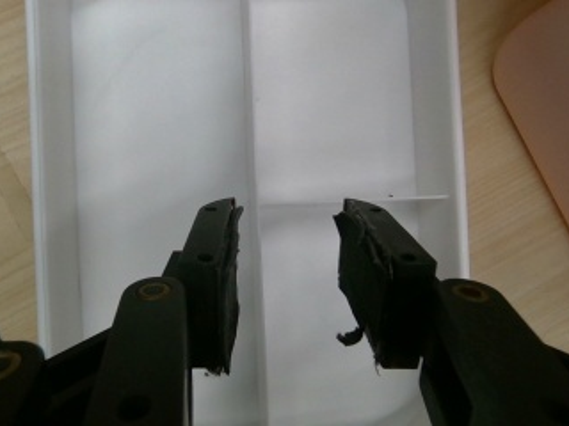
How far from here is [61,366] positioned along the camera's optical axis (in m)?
0.06

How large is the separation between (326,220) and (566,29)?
10.8cm

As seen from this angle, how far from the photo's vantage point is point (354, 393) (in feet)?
0.57

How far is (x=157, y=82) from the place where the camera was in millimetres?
161

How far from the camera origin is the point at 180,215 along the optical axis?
162 millimetres

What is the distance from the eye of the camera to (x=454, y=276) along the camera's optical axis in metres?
0.16

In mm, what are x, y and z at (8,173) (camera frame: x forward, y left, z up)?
(153, 116, 17)

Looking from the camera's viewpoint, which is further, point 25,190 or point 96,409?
point 25,190

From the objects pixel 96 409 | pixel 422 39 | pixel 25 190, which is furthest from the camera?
pixel 422 39

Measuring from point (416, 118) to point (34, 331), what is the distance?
189mm

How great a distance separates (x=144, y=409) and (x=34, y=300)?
0.14 m

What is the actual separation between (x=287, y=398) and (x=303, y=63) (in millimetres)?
147

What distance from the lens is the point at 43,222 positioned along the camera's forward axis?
12.9cm

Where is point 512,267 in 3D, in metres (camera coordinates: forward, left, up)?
(0.186, -0.106, -0.025)

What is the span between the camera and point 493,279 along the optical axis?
18.5 centimetres

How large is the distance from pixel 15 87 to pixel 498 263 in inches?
8.94

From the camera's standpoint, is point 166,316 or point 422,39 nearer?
point 166,316

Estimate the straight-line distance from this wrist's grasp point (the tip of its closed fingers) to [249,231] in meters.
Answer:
0.06

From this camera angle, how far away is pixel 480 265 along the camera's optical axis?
18.4 cm

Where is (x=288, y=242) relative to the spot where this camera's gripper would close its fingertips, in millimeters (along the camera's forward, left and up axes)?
(55, 0, -5)

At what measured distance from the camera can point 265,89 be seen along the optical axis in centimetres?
16.8

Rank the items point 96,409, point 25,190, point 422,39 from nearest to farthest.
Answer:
point 96,409 → point 25,190 → point 422,39

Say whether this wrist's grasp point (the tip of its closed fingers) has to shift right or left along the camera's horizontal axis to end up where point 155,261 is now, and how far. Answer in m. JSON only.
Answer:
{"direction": "left", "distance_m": 0.057}

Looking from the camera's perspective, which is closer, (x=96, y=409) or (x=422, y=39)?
(x=96, y=409)

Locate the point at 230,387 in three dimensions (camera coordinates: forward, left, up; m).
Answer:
(0.165, 0.024, -0.076)

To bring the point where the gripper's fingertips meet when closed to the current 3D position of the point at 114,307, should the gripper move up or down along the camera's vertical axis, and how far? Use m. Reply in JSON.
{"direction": "down", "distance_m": 0.033}

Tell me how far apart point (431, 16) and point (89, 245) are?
0.591 ft
